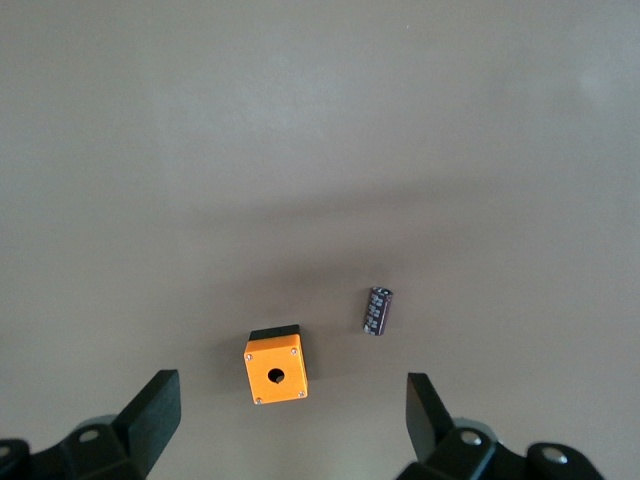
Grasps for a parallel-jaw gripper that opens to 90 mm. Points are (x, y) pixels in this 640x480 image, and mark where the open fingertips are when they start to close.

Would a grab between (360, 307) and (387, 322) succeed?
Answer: Yes

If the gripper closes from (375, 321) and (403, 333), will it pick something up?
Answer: No

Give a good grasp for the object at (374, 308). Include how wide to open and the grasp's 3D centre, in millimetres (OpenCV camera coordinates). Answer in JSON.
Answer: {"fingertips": [[359, 306], [392, 311]], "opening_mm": 49, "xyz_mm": [77, 96, 553]}

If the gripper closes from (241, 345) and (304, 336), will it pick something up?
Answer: Yes

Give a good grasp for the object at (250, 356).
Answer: [[241, 349], [306, 343]]

